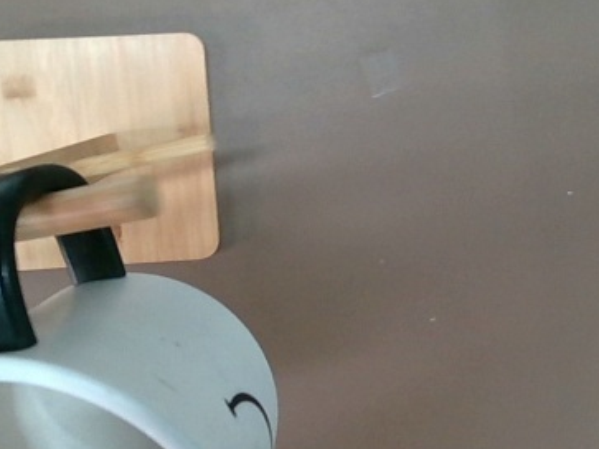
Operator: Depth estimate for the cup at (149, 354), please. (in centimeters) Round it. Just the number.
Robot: 14
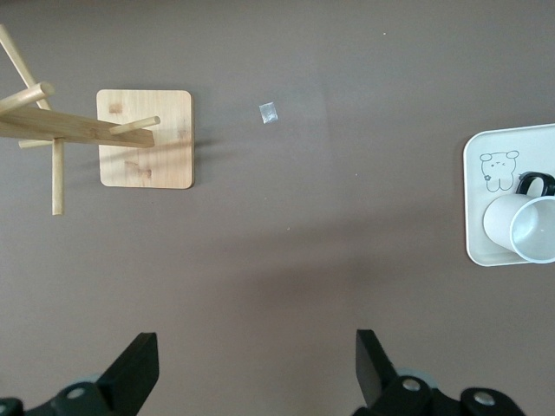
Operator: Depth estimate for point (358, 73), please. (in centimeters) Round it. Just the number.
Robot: 53
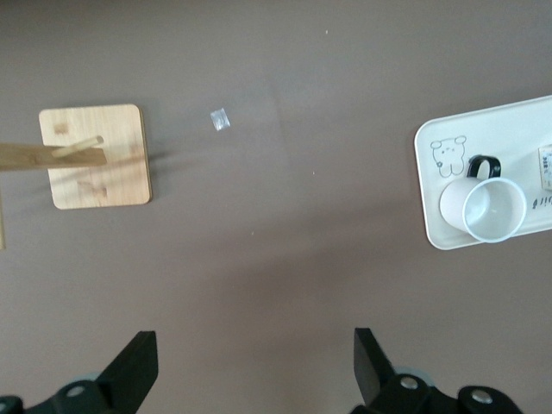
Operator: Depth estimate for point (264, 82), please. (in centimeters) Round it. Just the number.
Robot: 53
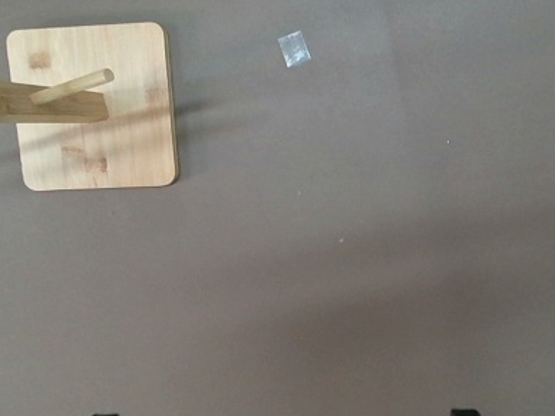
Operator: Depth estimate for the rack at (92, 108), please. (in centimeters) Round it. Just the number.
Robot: 54
